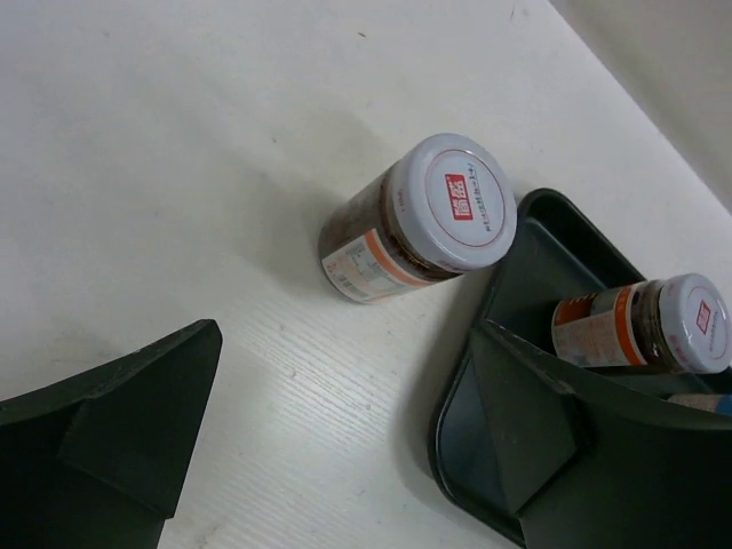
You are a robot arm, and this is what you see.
| the outer brown bottle at pixel [423, 223] sideways correction | Right by 1.2 inches |
| forward gap from the jaw tips along the tool axis to the outer brown bottle at pixel [423, 223] | 1.9 inches |
